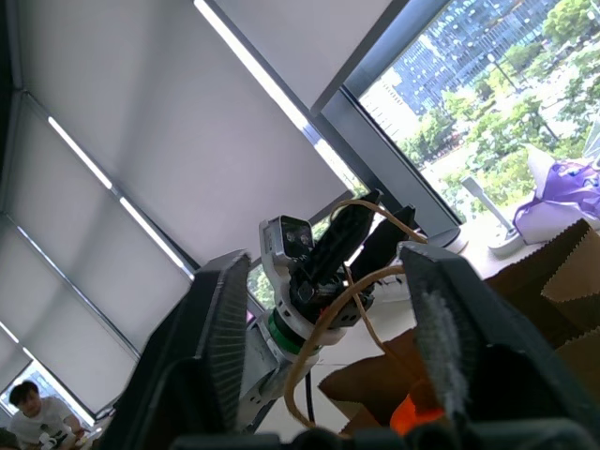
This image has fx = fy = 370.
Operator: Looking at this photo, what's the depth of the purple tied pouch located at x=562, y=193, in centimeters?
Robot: 49.6 centimeters
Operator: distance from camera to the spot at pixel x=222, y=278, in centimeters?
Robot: 8.2 centimeters
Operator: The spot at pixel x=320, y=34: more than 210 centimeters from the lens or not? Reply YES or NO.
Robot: NO
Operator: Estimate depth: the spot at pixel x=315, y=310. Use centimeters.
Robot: 30.3 centimeters
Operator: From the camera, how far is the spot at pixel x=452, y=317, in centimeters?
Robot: 7.3 centimeters
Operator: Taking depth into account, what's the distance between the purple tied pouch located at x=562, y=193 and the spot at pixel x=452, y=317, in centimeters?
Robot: 54.2 centimeters
